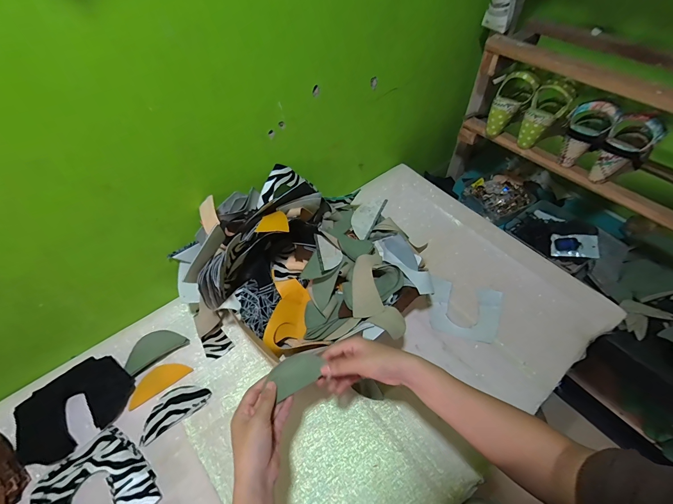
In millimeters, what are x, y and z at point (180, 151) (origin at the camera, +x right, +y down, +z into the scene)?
(-247, -159, 492)

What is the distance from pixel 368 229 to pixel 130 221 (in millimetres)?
422

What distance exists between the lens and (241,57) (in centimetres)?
46.2

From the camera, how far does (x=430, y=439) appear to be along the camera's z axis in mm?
509

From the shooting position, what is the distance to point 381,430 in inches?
20.50

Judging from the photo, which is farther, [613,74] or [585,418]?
[585,418]

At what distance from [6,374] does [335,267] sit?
59.9cm

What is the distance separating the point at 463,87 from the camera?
846 mm

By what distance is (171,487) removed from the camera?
475 mm

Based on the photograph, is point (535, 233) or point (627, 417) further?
point (627, 417)

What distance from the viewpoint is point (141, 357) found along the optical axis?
0.582 m

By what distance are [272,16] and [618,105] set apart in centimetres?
65.1

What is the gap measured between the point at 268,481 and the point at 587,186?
831mm

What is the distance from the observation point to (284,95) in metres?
0.542

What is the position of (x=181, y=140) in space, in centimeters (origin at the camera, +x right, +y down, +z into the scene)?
(-24.0, -17.3, 48.3)

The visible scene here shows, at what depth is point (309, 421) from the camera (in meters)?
0.526

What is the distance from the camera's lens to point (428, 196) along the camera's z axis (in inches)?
32.15

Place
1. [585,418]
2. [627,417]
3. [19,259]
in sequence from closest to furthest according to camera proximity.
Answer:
[19,259] < [627,417] < [585,418]

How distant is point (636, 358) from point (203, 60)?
1.000 metres

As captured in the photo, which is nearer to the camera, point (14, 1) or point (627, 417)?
point (14, 1)

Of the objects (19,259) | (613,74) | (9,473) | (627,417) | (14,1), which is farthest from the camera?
(627,417)

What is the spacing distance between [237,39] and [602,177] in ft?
2.443

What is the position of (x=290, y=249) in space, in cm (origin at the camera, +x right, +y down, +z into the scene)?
(-8.8, -0.4, 59.8)
